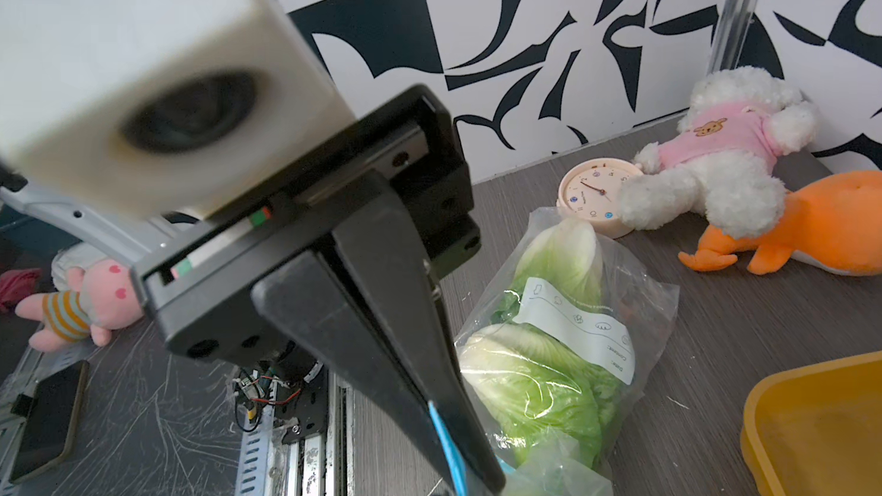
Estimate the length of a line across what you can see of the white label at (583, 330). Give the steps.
Real size ≈ 12.1 cm
Endpoints: (523, 297), (634, 359)
Size in the image = √((634 − 523)² + (359 − 297)²) = 127 px
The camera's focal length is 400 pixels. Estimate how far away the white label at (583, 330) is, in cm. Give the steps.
Depth = focal length × real size / size in the image = 400 × 12.1 / 127 = 38.1 cm
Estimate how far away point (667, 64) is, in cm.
68.4
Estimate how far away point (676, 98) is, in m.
0.73
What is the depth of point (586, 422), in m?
0.36
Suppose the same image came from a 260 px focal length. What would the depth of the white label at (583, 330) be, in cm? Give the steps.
Depth = focal length × real size / size in the image = 260 × 12.1 / 127 = 24.8 cm
